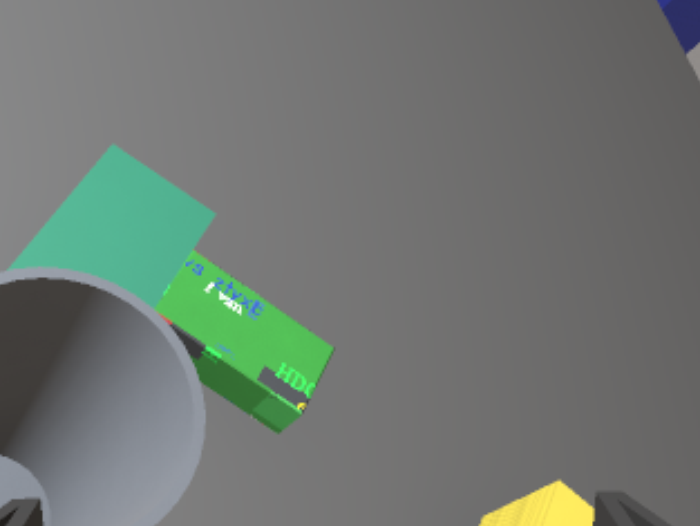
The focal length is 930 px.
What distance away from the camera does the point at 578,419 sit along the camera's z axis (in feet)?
1.433

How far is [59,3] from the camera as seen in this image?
1.327 feet

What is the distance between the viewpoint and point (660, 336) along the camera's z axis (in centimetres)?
49.9

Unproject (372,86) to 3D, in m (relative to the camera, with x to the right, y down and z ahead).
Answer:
(0.012, -0.092, 0.483)

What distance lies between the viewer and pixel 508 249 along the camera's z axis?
472 mm

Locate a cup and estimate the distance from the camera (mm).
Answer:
(41, 417), 276 mm

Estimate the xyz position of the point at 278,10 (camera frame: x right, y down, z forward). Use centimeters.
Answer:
(-3.7, -13.0, 47.5)

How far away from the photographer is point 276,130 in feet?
1.417

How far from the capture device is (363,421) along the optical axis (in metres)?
0.375

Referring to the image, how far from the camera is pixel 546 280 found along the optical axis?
1.558ft

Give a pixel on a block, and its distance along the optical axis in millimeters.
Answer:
(121, 229), 291 millimeters

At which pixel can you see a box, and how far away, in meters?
(244, 343), 0.339 meters

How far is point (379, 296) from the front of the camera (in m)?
0.413
